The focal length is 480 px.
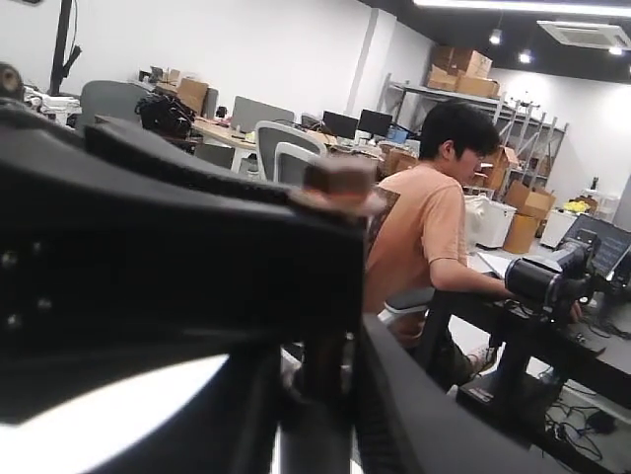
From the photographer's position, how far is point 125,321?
9.0cm

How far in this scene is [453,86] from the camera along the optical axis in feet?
21.117

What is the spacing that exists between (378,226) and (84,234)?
150.0cm

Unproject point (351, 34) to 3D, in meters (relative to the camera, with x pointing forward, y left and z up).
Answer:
(5.873, -0.419, 2.188)

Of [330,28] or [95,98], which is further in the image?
[330,28]

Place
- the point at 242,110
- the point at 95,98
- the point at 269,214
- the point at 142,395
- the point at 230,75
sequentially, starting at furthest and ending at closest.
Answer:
1. the point at 230,75
2. the point at 242,110
3. the point at 95,98
4. the point at 142,395
5. the point at 269,214

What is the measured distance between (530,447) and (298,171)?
4.340 feet

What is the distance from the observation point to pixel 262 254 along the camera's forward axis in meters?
0.092

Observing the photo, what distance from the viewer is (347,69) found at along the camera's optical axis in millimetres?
5980

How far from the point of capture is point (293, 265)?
0.306 ft

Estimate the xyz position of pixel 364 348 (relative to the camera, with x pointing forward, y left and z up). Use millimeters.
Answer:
(99, -10, -27)

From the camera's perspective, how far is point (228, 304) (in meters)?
0.093

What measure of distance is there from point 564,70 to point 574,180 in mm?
1364

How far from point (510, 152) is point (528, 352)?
15.925ft

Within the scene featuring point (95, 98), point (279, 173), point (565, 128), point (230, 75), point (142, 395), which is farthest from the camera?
point (565, 128)

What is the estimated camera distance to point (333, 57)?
5817 mm

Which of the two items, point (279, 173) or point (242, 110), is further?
point (242, 110)

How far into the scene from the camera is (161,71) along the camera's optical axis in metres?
4.631

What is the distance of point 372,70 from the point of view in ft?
20.358

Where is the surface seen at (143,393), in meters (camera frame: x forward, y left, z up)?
(0.579, 0.205, -0.210)

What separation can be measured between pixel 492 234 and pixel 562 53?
2552 millimetres

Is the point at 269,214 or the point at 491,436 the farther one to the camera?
the point at 269,214
